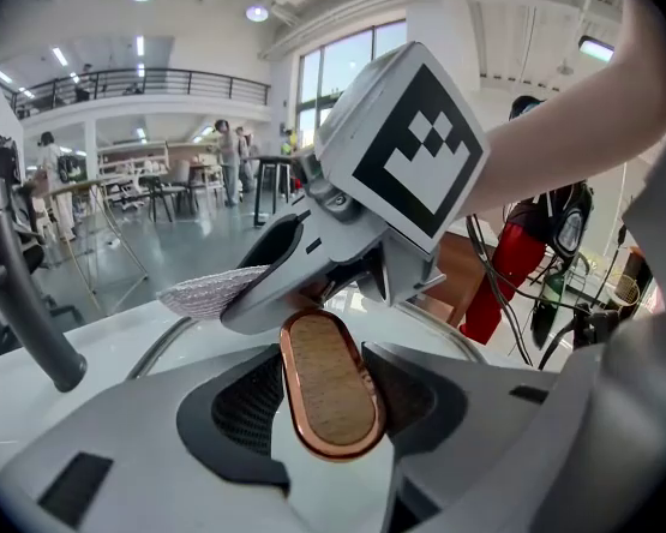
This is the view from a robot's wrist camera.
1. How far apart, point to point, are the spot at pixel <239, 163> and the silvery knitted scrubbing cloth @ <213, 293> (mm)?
approx. 3447 mm
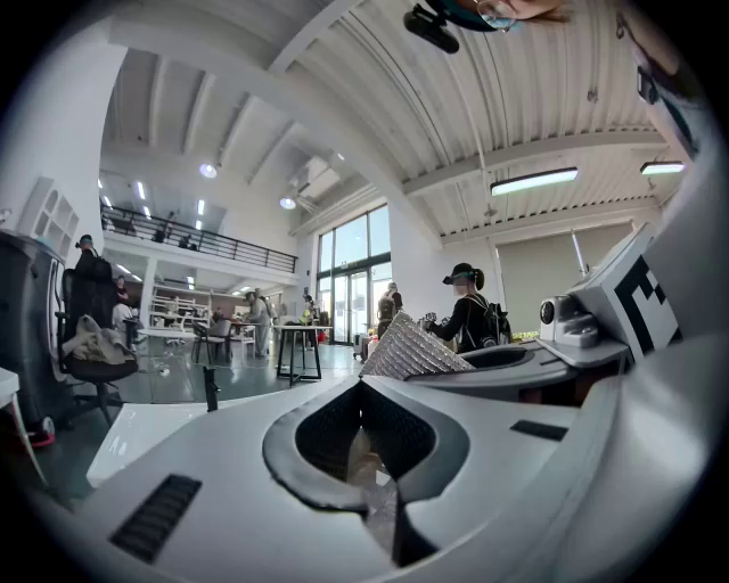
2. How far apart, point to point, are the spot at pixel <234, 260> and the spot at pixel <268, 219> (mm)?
approx. 2295 mm
